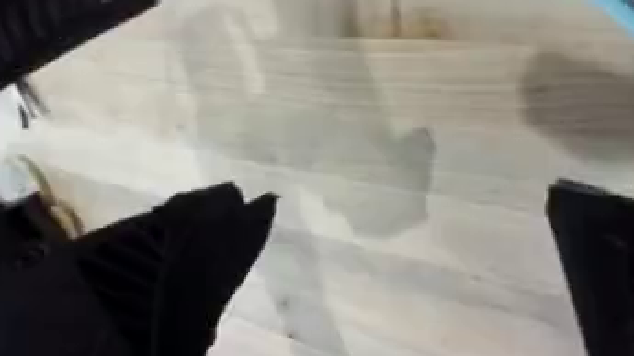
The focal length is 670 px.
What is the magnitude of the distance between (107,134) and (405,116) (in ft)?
1.059

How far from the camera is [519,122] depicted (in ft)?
1.127

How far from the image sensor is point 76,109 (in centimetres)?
63.7

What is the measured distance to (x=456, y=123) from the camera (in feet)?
1.214

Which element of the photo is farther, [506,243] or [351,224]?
[351,224]

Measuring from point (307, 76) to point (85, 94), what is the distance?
270 mm

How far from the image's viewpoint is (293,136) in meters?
0.459

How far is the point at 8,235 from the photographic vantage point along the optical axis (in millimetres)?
289

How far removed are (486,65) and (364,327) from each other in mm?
206

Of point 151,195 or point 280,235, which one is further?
point 151,195

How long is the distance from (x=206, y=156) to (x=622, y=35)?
0.327 m

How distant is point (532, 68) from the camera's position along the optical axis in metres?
0.331

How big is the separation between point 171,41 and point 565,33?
1.015 feet

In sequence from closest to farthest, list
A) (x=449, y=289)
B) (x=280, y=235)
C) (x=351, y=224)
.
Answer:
1. (x=449, y=289)
2. (x=351, y=224)
3. (x=280, y=235)

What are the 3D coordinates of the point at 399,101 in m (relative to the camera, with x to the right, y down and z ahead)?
(0.049, -0.045, 0.392)

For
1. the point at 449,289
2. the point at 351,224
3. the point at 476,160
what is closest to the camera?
the point at 476,160

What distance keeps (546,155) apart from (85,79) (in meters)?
0.430

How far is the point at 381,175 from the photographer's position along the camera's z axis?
1.366 feet

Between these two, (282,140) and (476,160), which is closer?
(476,160)

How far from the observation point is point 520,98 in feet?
1.113

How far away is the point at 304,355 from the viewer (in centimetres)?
51.3

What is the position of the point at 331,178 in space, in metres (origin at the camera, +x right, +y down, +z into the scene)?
(0.010, 0.000, 0.446)

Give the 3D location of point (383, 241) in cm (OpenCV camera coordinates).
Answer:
(4.3, 4.1, 43.0)
